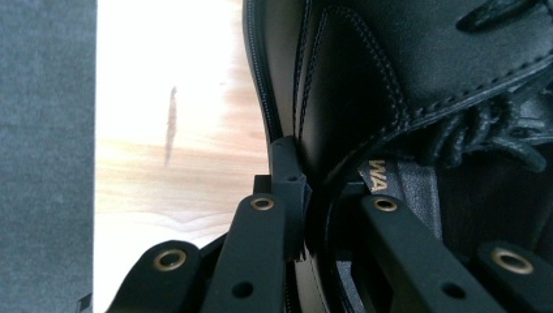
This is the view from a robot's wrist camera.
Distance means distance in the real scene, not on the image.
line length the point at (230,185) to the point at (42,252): 40.0 inches
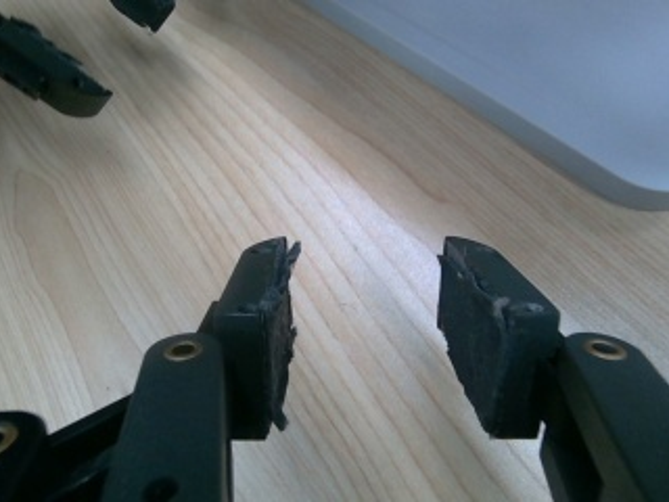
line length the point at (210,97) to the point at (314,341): 4.8 inches
